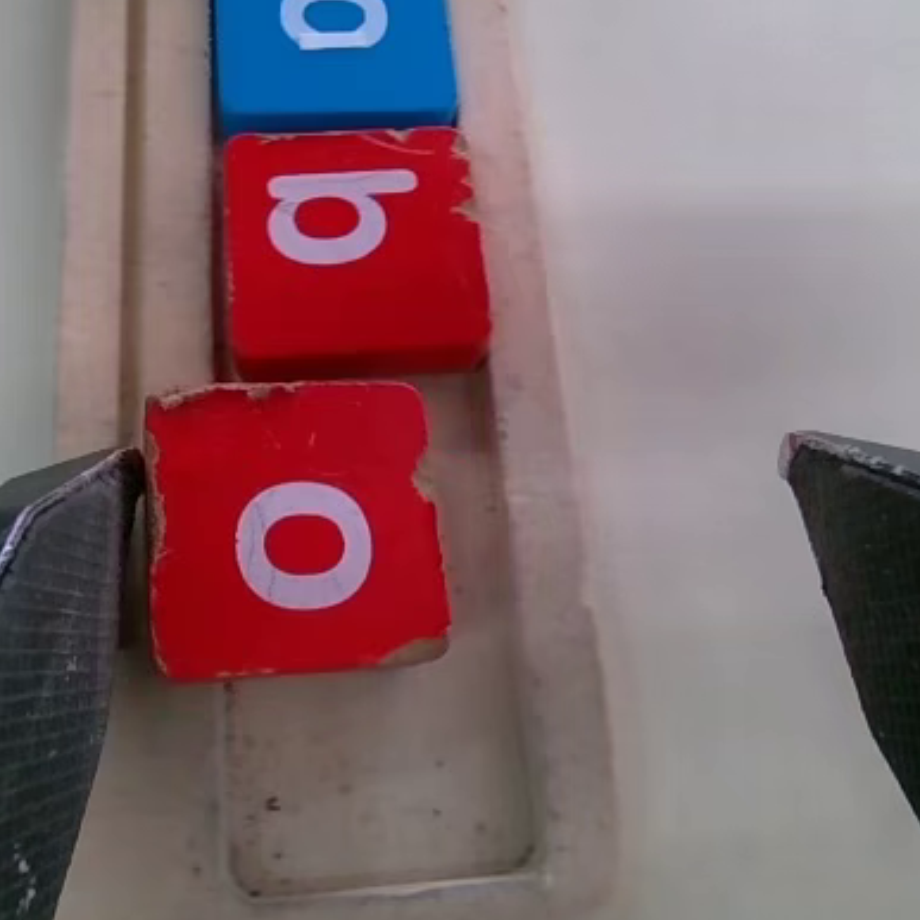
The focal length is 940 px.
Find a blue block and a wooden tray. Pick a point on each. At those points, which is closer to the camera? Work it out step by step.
Blue block: pixel (295, 72), depth ≈ 12.3 cm
Wooden tray: pixel (295, 816), depth ≈ 9.6 cm
Comparison: 9.6 < 12.3
Closer: wooden tray
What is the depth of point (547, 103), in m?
0.13
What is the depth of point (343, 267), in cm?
11.3
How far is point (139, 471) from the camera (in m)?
0.10
